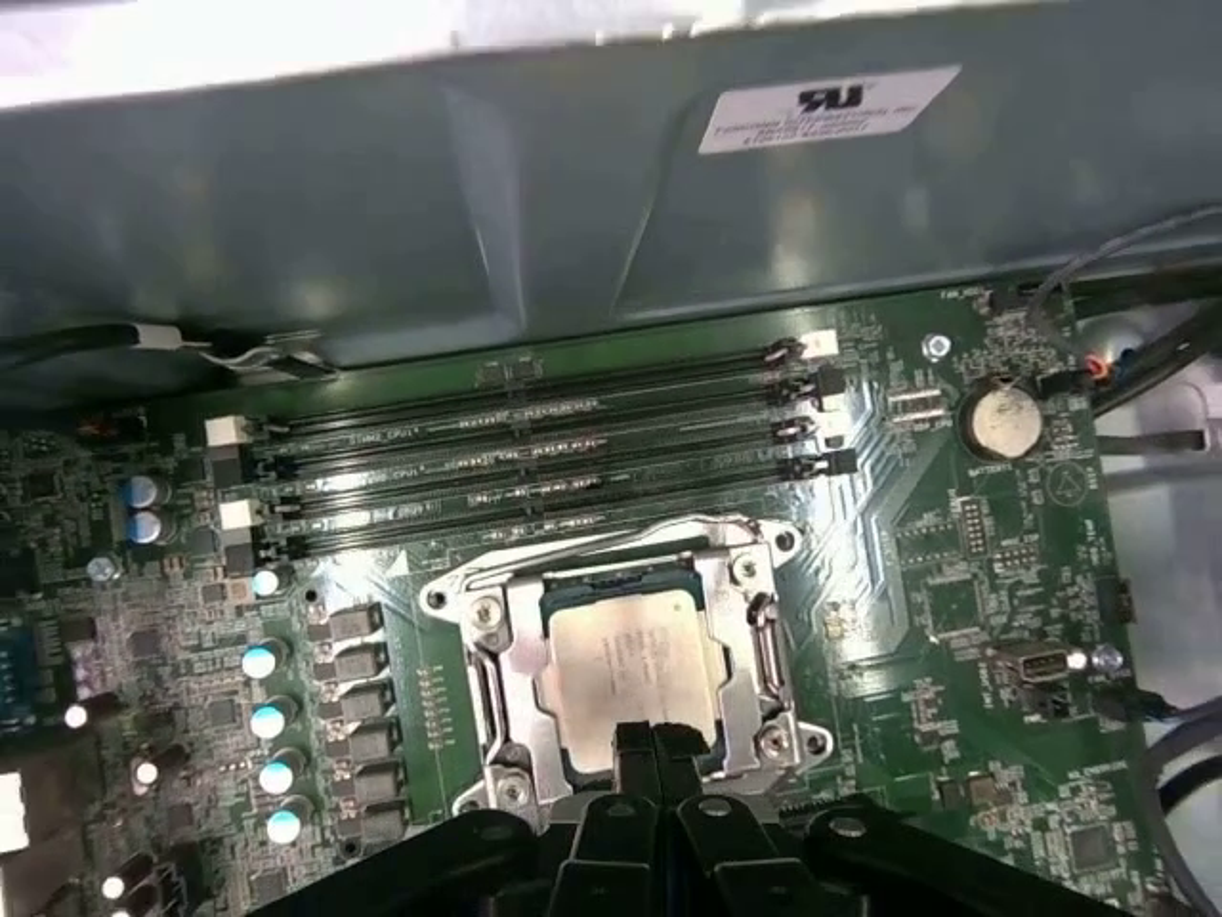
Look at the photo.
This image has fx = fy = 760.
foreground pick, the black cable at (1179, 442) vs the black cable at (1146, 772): The black cable at (1146, 772)
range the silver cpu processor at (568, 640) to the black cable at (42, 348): 12.8 centimeters
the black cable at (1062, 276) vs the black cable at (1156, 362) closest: The black cable at (1062, 276)
